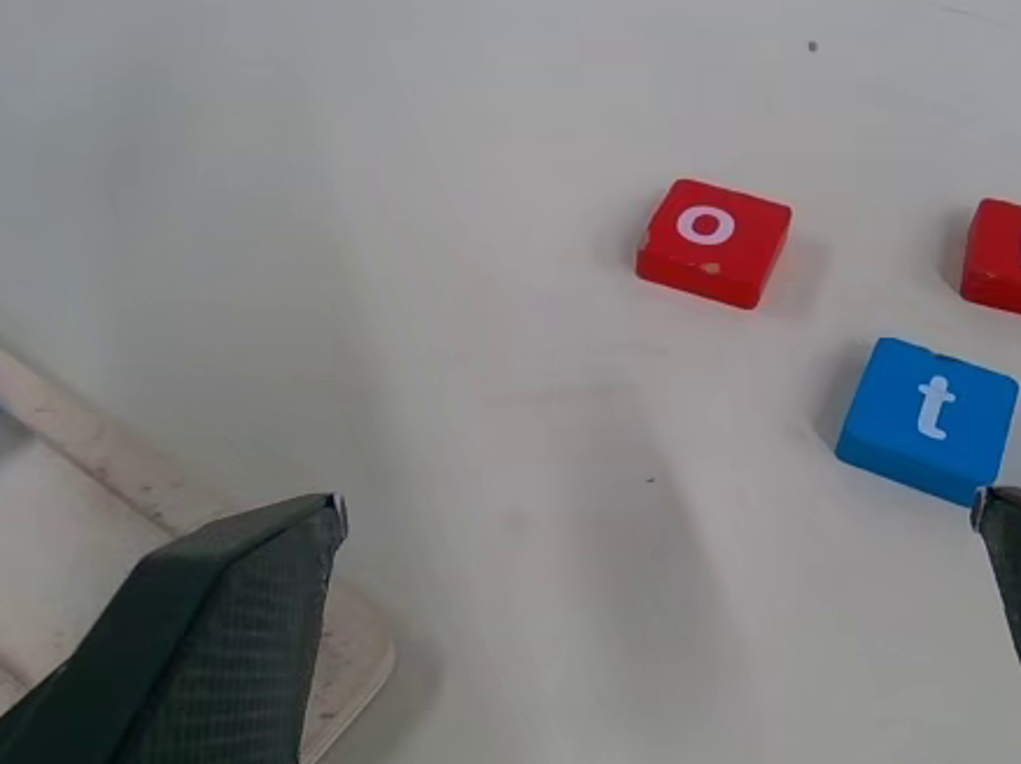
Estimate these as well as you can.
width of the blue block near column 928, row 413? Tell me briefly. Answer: The blue block near column 928, row 413 is approximately 1.2 in in width.
